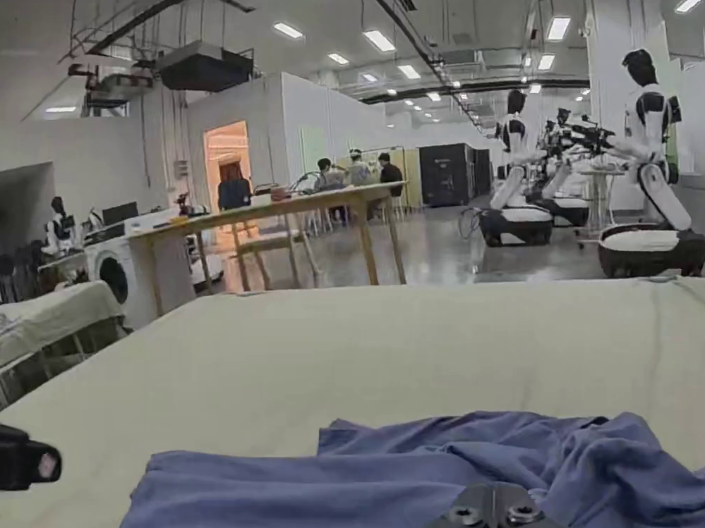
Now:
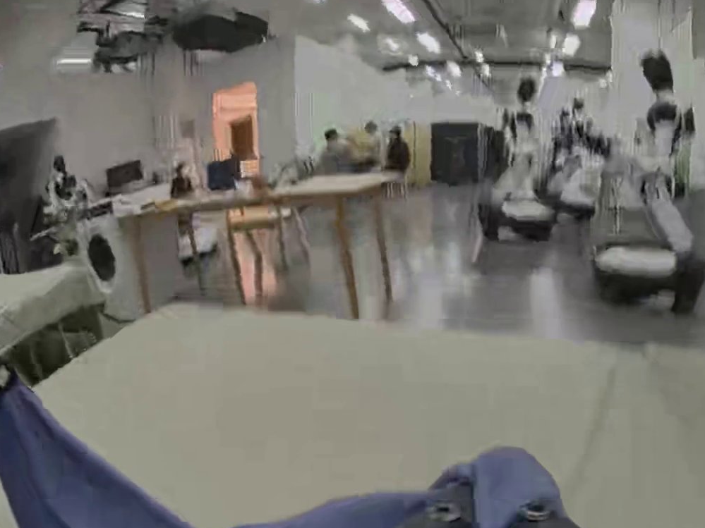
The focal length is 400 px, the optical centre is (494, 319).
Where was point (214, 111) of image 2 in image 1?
[204, 150]
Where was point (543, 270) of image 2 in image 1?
[548, 267]
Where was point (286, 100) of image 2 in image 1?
[275, 136]
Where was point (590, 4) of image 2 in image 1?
[562, 21]
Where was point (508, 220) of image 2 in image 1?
[509, 225]
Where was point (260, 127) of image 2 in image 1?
[251, 164]
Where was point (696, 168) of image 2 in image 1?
[684, 158]
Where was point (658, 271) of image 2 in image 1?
[662, 246]
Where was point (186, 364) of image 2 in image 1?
[236, 331]
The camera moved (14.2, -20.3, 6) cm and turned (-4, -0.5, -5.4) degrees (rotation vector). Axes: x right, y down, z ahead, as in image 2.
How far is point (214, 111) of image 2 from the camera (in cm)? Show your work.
Same point in image 1: (204, 150)
Lens distortion: too large to triangulate
Depth by eye ≈ 579.4 cm
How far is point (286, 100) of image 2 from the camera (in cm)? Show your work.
Same point in image 1: (275, 136)
Lens distortion: too large to triangulate
Depth by eye ≈ 560.3 cm
